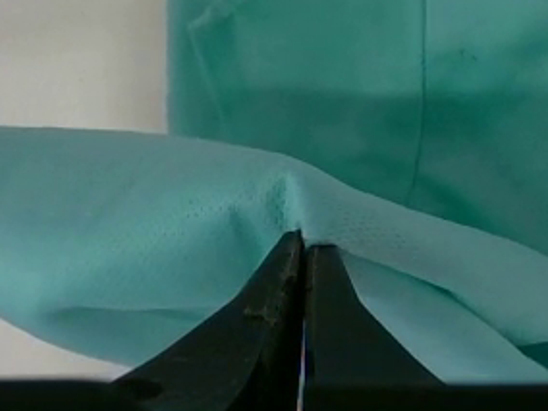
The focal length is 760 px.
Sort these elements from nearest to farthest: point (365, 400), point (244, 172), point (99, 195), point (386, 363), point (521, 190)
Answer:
point (365, 400) < point (386, 363) < point (244, 172) < point (99, 195) < point (521, 190)

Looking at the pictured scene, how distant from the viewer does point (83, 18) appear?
424 mm

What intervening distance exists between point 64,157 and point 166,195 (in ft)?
0.152

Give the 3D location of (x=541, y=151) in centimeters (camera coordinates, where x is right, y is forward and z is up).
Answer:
(9.7, 26.7, 1.9)

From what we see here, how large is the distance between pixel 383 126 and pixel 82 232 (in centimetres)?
15.1

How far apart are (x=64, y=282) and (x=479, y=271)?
10.7cm

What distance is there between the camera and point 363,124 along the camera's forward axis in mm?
310

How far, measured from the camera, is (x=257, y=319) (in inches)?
3.98

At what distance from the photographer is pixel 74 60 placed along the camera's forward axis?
43.4 cm

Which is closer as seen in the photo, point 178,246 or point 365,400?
point 365,400

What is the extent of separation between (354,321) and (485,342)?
0.105m

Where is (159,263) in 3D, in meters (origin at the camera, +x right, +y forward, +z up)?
(-0.026, 0.176, -0.013)

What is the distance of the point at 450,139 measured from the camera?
11.29 inches

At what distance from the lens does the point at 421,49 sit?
29.0 cm

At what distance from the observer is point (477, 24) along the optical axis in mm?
273

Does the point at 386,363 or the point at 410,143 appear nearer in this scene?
the point at 386,363

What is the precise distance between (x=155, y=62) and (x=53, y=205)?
0.208m

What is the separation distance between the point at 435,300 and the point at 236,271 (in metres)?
0.049

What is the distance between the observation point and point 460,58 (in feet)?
0.919

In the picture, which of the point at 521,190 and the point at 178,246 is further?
the point at 521,190

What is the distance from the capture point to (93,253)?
18.7cm

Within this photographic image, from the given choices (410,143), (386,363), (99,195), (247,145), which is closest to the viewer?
(386,363)

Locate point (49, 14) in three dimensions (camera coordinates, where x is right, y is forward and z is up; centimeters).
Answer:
(-13.0, 44.4, 11.1)
